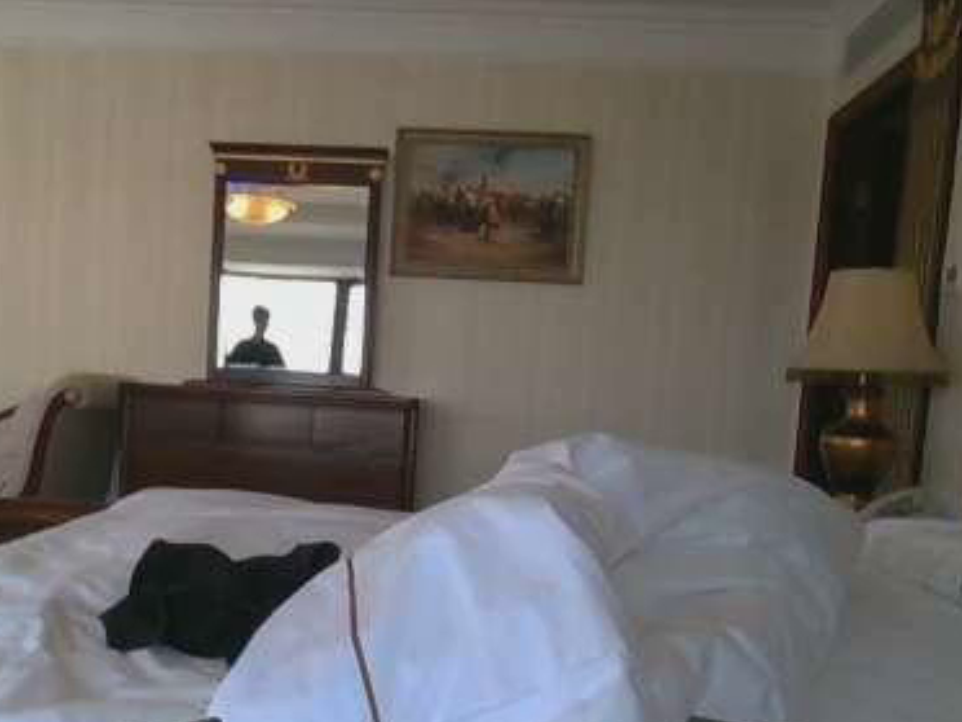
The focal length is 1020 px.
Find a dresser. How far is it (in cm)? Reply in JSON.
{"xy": [340, 446], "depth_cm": 380.5}
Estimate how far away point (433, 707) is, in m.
0.668
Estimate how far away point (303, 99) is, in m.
4.151
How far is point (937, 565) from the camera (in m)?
1.947
